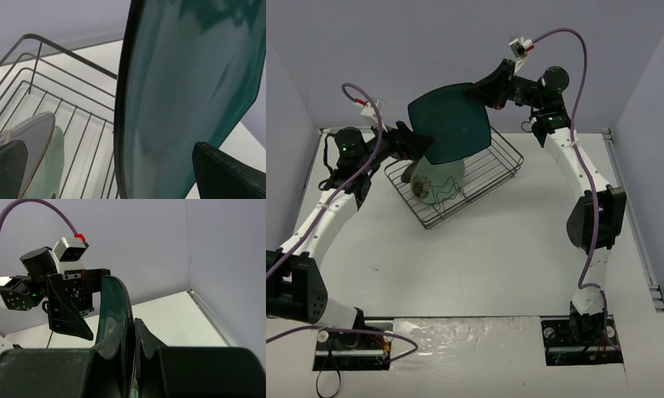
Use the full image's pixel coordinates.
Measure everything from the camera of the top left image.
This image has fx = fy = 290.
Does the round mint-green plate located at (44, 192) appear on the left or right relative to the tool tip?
For the round mint-green plate located at (44, 192), it's left.
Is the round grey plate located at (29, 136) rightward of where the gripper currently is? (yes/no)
no
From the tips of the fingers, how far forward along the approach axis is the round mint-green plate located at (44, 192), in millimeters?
Roughly 72 mm ahead of the tips.
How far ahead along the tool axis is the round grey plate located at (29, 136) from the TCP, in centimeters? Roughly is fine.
8 cm from the fingertips.
